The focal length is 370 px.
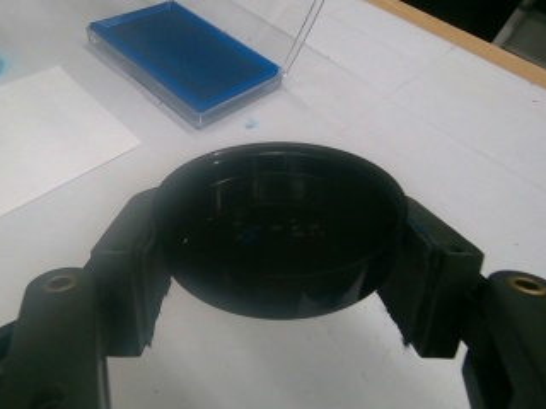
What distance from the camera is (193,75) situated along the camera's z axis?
0.261 metres

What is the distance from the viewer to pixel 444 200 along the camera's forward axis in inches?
9.91

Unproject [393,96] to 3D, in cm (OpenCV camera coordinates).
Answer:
(10.0, -9.1, 32.1)

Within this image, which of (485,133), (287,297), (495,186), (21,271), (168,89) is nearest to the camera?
(287,297)

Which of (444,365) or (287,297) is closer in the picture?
(287,297)

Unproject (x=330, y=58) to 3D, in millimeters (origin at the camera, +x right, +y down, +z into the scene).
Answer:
(51, -132, 341)

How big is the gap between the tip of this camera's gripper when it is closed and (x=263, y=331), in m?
0.078

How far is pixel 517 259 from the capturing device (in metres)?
0.231

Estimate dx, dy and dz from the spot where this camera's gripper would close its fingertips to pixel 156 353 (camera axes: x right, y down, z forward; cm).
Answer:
(-4.9, 5.6, 4.3)

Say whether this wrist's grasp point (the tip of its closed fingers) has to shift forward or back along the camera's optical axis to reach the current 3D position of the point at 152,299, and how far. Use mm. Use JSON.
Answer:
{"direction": "back", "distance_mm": 34}

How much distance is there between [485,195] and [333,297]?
0.745 ft

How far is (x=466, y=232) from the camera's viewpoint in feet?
0.778

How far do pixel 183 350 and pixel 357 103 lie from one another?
0.231 m

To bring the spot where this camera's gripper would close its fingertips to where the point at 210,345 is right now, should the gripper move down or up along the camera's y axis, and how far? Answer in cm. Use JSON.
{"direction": "down", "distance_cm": 5.4}

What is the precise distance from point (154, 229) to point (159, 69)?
21.1 centimetres

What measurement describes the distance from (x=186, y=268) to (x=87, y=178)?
0.158 metres

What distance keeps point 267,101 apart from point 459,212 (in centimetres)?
15.3

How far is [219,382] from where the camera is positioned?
154 millimetres

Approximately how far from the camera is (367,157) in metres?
0.264

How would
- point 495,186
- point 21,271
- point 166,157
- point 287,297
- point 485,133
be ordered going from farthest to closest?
point 485,133, point 495,186, point 166,157, point 21,271, point 287,297

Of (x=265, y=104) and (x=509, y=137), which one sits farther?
(x=509, y=137)

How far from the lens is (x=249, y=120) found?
0.870 feet

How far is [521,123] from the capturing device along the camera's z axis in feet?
1.078

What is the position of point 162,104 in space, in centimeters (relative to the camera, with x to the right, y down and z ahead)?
(-7.9, -7.1, 25.7)

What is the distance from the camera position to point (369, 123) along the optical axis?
0.290 metres

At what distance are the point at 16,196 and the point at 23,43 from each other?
0.521ft

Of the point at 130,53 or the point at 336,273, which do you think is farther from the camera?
the point at 130,53
